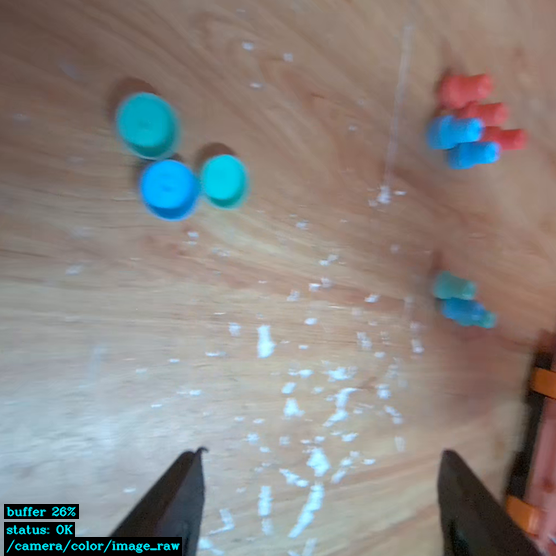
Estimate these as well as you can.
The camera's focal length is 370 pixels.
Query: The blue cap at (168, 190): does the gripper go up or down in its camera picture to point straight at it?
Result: Move up in the image.
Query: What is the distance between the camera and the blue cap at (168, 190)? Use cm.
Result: Close to 17.6 centimetres.
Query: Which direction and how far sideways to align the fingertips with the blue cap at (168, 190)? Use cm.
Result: Roughly 7.1 centimetres to the left.
